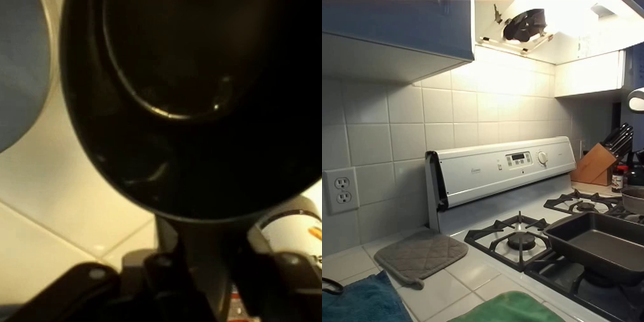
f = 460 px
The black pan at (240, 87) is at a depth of 16.9 cm.
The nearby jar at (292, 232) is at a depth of 28.9 cm.
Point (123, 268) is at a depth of 13.2 cm.
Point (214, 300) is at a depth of 14.3 cm.
